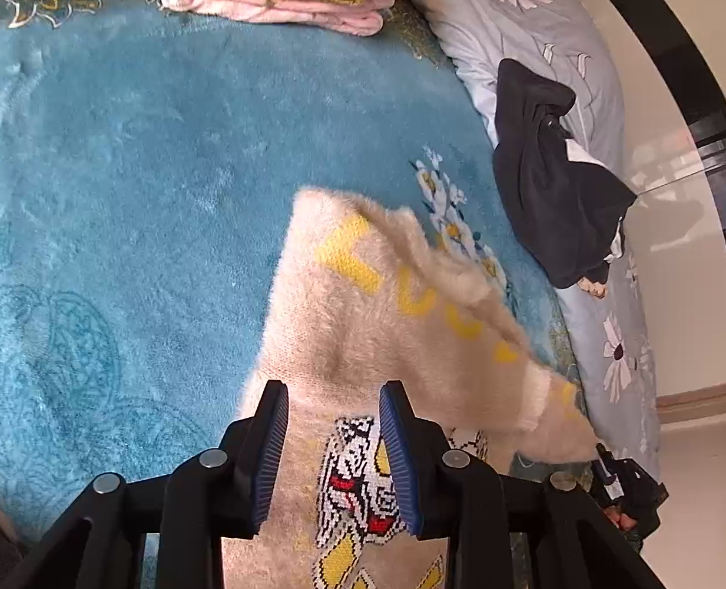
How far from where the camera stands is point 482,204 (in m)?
0.479

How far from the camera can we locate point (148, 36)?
211mm

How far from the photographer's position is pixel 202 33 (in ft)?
0.815

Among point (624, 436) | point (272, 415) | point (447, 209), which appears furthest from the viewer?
point (624, 436)

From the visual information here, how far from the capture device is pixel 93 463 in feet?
0.466

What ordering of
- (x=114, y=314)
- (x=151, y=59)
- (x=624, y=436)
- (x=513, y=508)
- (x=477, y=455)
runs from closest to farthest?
(x=513, y=508) → (x=114, y=314) → (x=151, y=59) → (x=477, y=455) → (x=624, y=436)

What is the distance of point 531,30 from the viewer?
0.680 m

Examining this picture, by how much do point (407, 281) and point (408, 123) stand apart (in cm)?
25.5

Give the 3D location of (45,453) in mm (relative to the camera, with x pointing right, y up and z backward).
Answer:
(-170, -88, -124)

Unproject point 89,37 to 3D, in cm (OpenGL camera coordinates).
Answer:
(-21.8, 21.4, -17.3)

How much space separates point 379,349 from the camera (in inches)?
9.69

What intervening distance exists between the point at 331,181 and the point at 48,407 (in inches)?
10.89

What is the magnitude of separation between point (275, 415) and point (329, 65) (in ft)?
1.275

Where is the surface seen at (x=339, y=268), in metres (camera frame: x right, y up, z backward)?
(-0.015, 0.016, -0.230)

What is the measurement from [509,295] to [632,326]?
81.5cm

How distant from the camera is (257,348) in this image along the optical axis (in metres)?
0.223

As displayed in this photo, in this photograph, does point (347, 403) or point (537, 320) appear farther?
point (537, 320)

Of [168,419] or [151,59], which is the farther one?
[151,59]

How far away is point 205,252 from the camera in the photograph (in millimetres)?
218

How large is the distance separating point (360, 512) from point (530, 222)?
0.462 metres

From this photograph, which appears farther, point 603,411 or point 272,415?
point 603,411

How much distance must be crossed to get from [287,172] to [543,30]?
0.926 metres

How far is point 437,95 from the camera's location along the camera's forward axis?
1.619 feet
